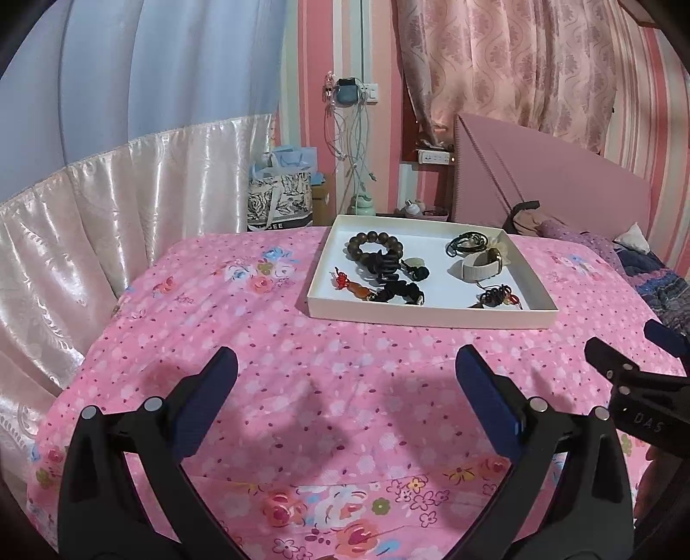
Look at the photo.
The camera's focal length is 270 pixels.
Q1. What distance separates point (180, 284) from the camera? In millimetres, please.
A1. 355 mm

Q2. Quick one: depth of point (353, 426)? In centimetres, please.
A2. 20.3 cm

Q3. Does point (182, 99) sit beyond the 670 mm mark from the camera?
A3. no

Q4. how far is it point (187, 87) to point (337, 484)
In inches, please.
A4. 25.6 in

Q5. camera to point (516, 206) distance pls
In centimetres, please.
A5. 103.9 cm

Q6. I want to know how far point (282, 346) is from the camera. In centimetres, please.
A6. 27.9 cm

